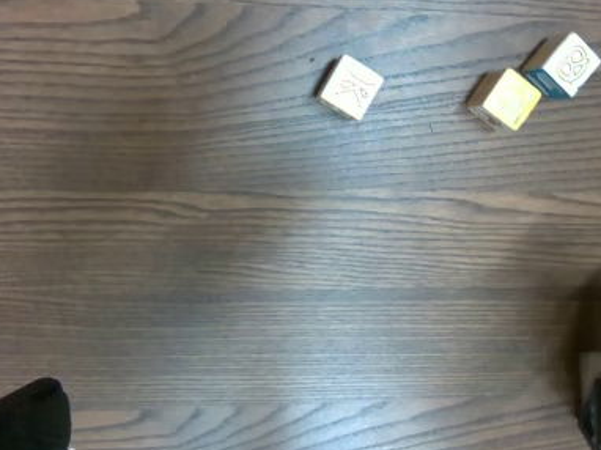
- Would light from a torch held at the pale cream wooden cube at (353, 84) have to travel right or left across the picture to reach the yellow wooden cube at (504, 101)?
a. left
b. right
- b
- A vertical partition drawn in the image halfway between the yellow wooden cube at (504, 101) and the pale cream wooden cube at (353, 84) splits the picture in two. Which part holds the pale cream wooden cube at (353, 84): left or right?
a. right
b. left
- b
